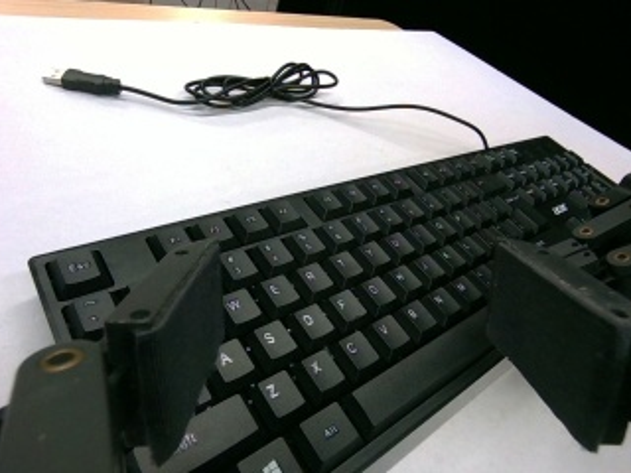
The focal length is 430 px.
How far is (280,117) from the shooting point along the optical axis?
0.323 meters

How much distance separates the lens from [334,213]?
0.222 meters

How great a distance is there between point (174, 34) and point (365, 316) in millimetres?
327

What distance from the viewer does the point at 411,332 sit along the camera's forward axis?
0.184m

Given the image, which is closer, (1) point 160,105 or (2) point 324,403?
(2) point 324,403

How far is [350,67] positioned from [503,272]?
0.392m

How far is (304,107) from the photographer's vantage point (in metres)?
0.347

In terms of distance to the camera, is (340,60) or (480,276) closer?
(480,276)

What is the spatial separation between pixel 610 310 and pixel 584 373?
1.2 cm

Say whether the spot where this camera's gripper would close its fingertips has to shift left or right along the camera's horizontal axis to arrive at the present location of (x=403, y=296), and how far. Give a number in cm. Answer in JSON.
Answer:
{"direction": "right", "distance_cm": 2.8}

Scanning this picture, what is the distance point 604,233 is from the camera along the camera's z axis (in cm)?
16.6

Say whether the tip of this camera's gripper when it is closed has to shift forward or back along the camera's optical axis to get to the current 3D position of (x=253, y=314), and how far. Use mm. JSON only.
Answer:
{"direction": "forward", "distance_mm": 52}

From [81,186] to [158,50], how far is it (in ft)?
0.601

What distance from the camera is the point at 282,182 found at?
0.265 m

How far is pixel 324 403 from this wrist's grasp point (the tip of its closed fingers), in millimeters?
67

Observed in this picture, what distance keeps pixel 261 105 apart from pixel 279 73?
0.030m

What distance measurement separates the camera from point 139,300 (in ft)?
0.231

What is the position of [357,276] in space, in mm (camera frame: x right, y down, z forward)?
(20, 18, 195)

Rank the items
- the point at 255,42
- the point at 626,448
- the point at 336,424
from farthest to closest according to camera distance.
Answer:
1. the point at 255,42
2. the point at 626,448
3. the point at 336,424

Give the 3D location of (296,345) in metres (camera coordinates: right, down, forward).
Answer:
(-0.007, 0.041, 0.160)

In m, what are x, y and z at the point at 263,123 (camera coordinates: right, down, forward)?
(-0.038, -0.082, 0.310)

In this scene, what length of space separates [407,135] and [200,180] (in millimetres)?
193

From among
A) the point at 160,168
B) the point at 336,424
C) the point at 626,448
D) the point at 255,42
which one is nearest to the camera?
the point at 336,424

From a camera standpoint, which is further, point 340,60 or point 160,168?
point 340,60

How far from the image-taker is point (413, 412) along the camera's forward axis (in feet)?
0.528

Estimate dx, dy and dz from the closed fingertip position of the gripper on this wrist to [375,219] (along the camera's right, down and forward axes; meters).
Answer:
(0.020, -0.015, 0.115)

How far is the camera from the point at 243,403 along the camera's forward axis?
0.142 meters
